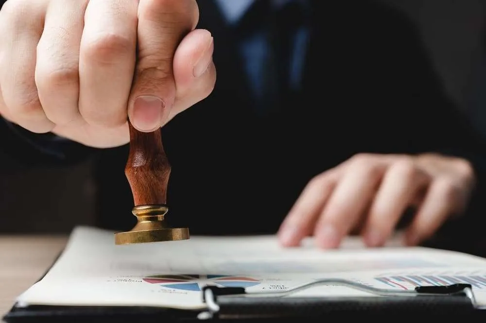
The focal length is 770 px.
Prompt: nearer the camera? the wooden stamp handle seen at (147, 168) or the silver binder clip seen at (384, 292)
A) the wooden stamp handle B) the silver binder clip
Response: B

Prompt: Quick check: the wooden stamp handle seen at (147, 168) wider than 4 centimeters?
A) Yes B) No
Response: B

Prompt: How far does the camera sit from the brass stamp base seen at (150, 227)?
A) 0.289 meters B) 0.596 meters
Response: A

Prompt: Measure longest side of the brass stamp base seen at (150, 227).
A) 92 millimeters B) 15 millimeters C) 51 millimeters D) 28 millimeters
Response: D

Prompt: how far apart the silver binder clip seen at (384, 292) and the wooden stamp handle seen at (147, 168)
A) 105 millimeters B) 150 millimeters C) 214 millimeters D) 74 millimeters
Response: A

